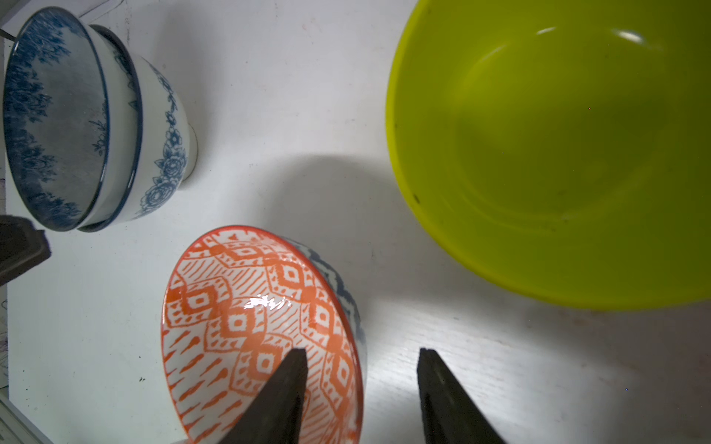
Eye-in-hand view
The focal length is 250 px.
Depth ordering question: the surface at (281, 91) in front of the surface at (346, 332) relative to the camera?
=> no
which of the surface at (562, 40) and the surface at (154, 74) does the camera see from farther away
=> the surface at (154, 74)
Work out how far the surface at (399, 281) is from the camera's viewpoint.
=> 0.138 m
